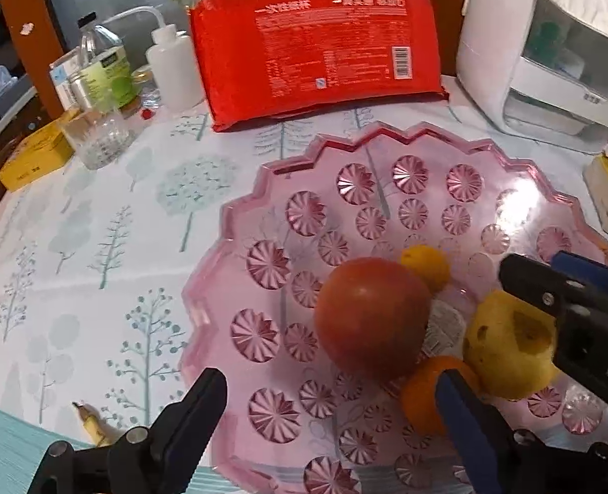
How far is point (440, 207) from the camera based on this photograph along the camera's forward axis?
0.217 m

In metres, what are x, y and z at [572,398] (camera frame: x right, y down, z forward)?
(0.166, 0.087, 0.119)

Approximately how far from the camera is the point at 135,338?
203 millimetres

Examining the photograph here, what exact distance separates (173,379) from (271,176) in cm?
14.9

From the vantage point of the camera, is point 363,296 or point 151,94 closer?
point 363,296

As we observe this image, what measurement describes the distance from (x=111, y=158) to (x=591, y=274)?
1.579 feet

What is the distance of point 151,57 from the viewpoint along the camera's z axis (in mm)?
316

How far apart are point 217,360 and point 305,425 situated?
0.054m

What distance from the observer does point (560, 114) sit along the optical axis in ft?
0.878

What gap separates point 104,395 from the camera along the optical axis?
0.178 metres

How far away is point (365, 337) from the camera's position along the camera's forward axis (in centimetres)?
13.9

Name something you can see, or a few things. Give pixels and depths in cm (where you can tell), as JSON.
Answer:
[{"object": "cloth", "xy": [597, 0]}, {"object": "small orange", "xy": [424, 267], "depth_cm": 18.5}, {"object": "red apple", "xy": [372, 318], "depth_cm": 13.9}, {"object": "pink glass plate", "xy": [249, 202]}, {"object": "brown hollow", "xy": [530, 335], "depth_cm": 12.6}]

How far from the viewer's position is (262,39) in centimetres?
26.0

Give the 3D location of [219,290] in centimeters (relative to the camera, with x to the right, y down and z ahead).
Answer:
(-4.2, 2.1, 15.0)

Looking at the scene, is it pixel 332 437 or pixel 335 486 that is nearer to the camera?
pixel 335 486

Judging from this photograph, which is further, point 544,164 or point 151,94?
point 151,94

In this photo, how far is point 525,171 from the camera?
0.614 feet

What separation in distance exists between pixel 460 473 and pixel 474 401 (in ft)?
0.282
